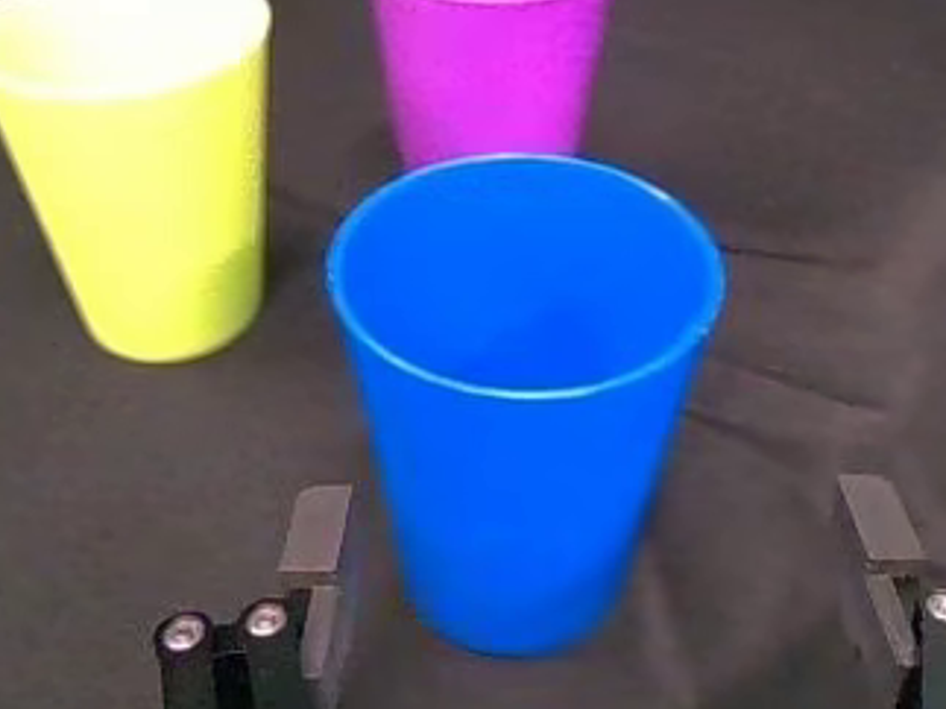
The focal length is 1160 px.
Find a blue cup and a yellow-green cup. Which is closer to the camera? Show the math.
Blue cup: pixel (525, 300), depth ≈ 23.0 cm
Yellow-green cup: pixel (142, 45), depth ≈ 27.8 cm
Depths: 23.0 < 27.8
Closer to the camera: blue cup
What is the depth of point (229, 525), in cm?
24.5
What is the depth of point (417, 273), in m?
0.215
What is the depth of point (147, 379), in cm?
27.9
